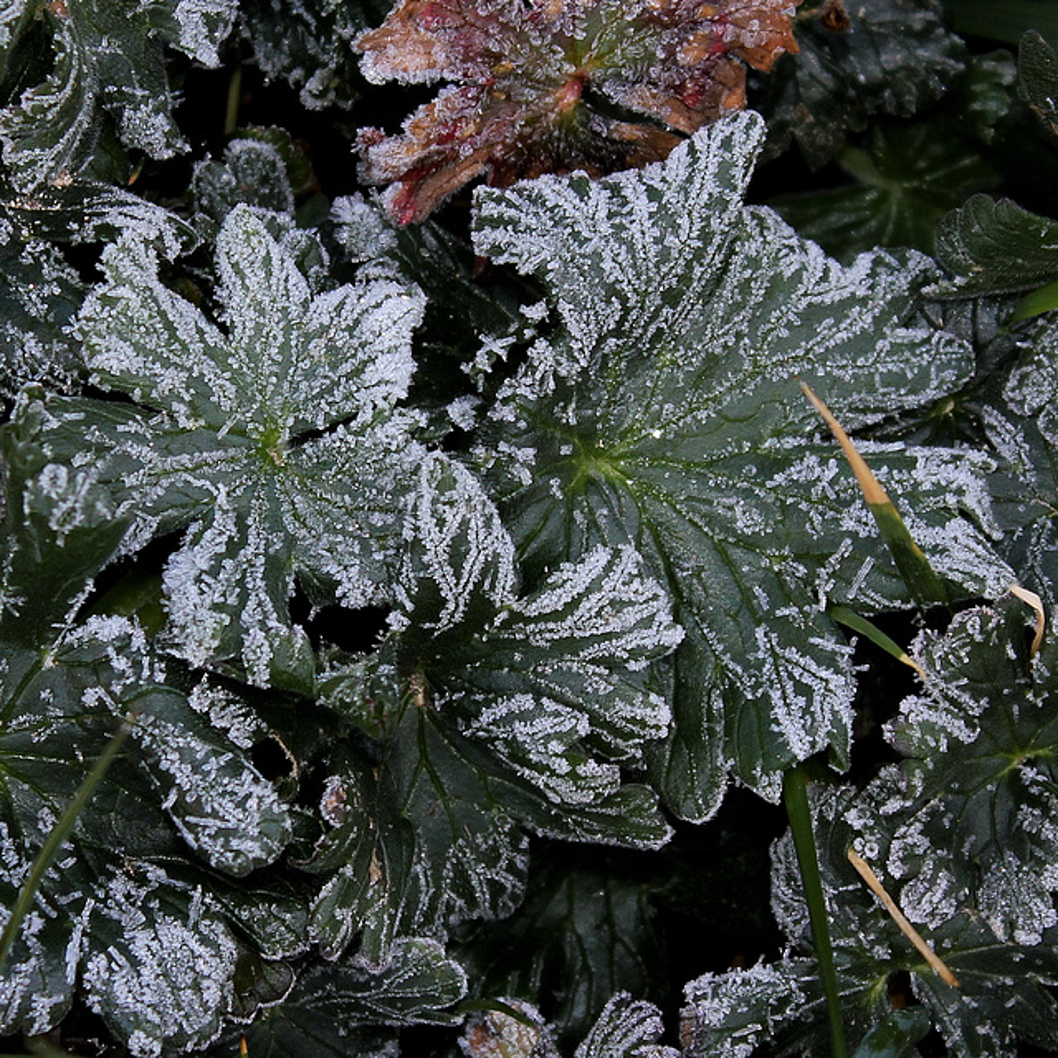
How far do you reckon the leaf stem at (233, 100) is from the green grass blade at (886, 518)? 110 mm
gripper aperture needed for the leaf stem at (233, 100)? 2 mm
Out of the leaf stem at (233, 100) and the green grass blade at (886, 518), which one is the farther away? The leaf stem
